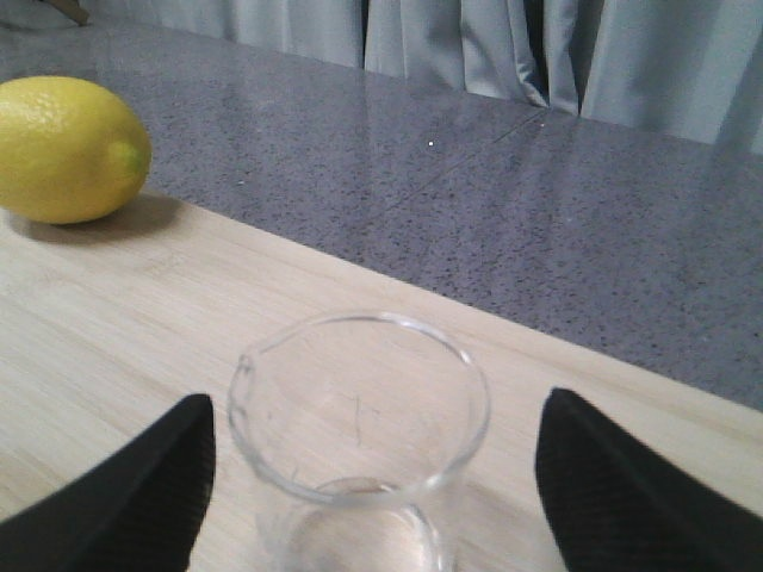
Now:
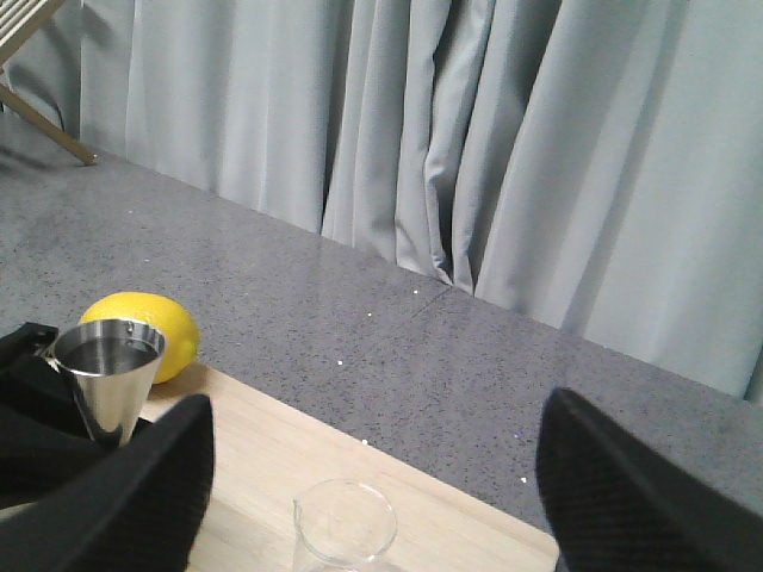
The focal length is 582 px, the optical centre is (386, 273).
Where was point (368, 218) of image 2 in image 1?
[423, 26]
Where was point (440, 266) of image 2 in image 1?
[528, 79]
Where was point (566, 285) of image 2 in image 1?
[724, 77]
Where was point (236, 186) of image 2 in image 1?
[256, 28]
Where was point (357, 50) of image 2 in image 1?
out of view
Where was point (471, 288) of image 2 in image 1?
[576, 106]
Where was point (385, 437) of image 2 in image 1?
[461, 288]
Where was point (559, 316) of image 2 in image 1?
[712, 128]
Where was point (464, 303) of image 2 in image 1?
[567, 124]
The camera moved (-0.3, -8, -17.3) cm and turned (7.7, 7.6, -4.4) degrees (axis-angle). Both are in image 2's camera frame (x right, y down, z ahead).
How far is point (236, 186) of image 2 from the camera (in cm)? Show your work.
Match in image 1: (256, 28)
Lens distortion: small
Without the rotation = (256, 28) rotated by (-7.7, -7.6, 4.4) degrees = (197, 97)
Disparity in y = 97 - 186 = -89 px
Pixels from centre = 97 - 273 = -176 px
Depth = (focal length * move down - pixels from centre * move ahead) / disparity = (582 * (-8) - (-176) * (-17.3)) / (-89) = (-4656 - 3044.8) / (-89) = -7700.8 / (-89) = 86.5 cm
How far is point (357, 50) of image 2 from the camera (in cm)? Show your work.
Match in image 1: out of view, so can't triangulate
Depth by eye: about 66.8 cm
